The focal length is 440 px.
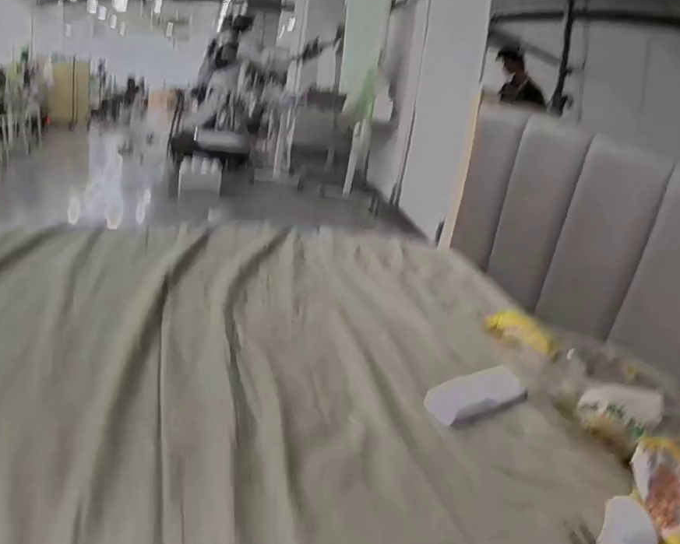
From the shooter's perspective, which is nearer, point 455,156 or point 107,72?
point 455,156

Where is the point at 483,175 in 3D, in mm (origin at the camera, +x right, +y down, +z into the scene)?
(301, -205, 904)

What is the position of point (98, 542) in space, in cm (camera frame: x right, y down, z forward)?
(-14.7, 17.1, 21.3)

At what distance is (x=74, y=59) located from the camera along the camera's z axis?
5.380 meters

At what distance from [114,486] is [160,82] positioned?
6822 mm

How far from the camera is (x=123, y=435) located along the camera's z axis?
0.306 metres

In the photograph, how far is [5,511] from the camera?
203 millimetres

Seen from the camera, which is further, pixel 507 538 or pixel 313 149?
pixel 313 149

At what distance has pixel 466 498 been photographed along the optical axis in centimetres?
34.0

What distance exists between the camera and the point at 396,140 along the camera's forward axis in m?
3.583

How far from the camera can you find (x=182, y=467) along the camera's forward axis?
294mm

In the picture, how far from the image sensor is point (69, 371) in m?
0.358

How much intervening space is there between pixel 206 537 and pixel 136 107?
22.355 ft

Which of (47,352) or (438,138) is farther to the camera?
(438,138)

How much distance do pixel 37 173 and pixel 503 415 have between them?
4.264m

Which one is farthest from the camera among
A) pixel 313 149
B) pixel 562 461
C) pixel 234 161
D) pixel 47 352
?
pixel 313 149

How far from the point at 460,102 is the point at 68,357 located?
8.637 feet

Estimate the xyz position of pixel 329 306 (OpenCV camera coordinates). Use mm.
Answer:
(-14, 46, 611)

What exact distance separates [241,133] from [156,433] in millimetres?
3967

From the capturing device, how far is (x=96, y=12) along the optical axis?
17.423 ft

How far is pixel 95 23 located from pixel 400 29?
4653 mm

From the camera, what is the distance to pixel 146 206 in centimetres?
274.1

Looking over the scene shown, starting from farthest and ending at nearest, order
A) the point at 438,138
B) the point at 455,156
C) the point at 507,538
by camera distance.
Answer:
the point at 438,138
the point at 455,156
the point at 507,538
